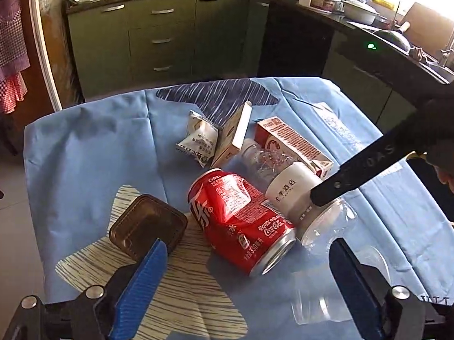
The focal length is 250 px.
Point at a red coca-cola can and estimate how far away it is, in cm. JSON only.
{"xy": [241, 224], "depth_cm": 22.5}
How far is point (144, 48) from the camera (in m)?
1.467
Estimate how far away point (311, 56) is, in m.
1.190
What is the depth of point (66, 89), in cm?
112.9
